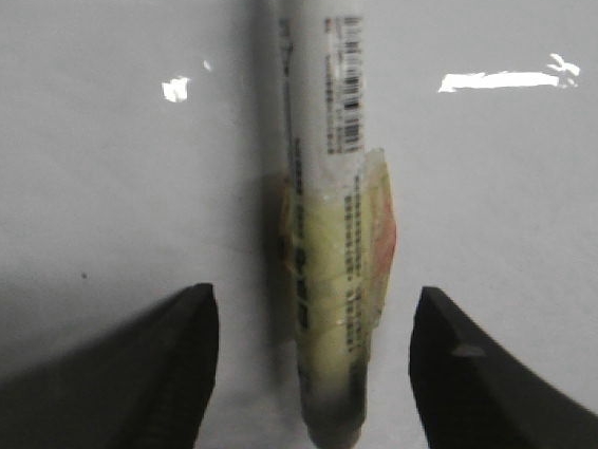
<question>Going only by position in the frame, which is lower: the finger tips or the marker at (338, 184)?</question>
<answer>The finger tips</answer>
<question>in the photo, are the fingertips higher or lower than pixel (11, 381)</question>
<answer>Higher</answer>
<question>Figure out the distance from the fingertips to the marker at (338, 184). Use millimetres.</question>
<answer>Approximately 35 mm</answer>
